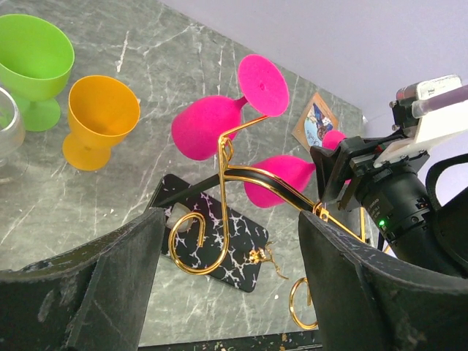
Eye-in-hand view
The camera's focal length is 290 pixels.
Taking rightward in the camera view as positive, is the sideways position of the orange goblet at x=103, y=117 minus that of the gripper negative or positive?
Negative.
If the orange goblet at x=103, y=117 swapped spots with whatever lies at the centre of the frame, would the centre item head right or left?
Left.
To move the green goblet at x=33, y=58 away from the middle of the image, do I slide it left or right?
Left.
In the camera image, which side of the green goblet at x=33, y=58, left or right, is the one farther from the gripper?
Left.
